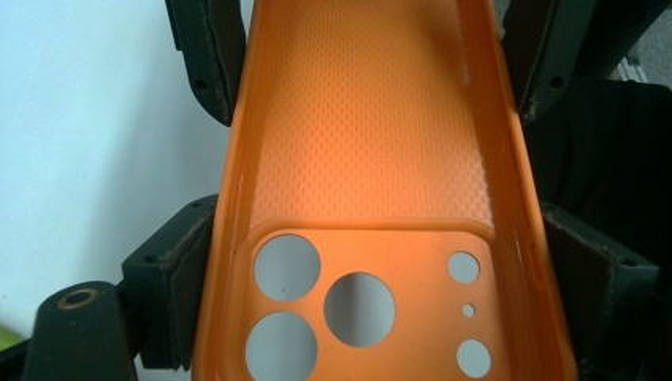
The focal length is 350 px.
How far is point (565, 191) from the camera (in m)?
0.26
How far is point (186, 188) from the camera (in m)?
0.18
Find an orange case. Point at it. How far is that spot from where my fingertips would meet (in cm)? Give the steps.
Where the fingertips would meet: pixel (365, 213), depth ≈ 11.4 cm
Orange case: pixel (379, 167), depth ≈ 8.8 cm
Forward = object depth − fingertip depth = 8.8 − 11.4 = -2.6 cm
Right of the fingertips ≈ 0.1 cm
Down from the fingertips ≈ -1.3 cm
Total distance = √(forward² + right² + down²) = √((-2.6)² + 0.1² + (-1.3)²) = 2.9 cm
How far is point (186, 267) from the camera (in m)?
0.07
